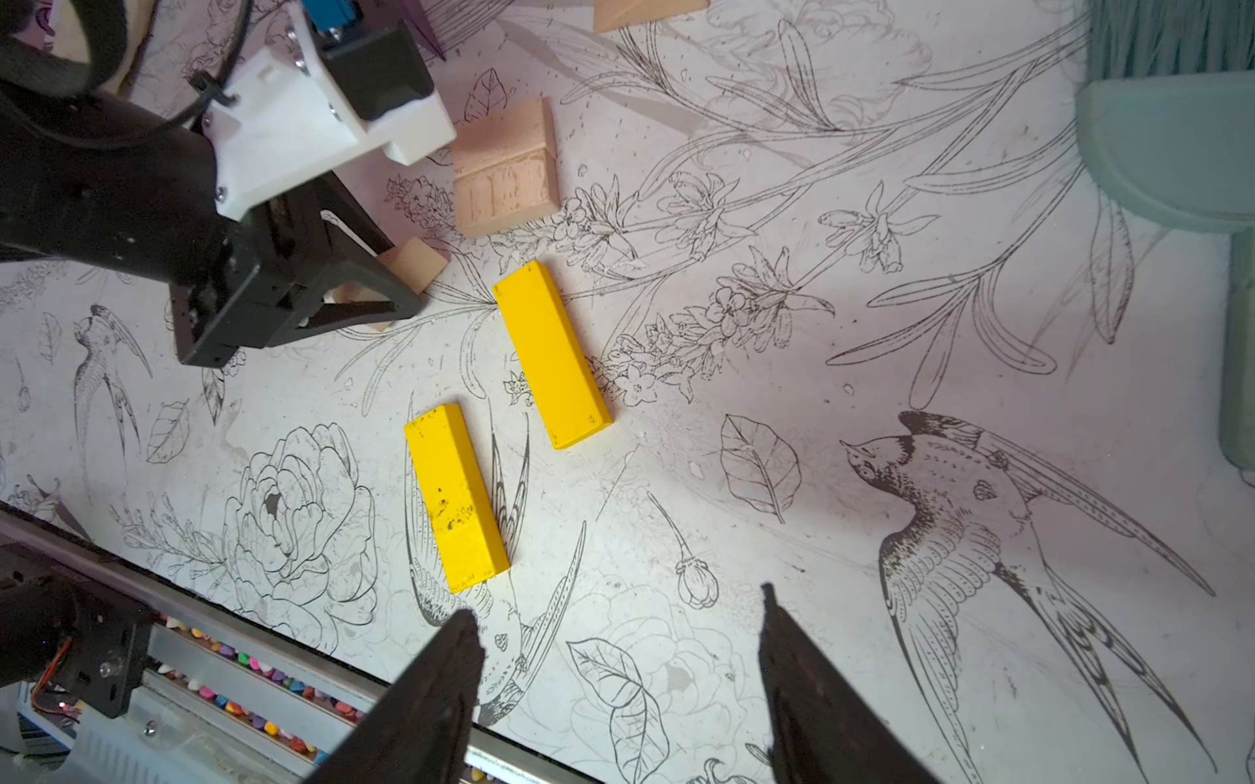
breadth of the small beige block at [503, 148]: 0.06 m.
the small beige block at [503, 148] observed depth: 0.25 m.
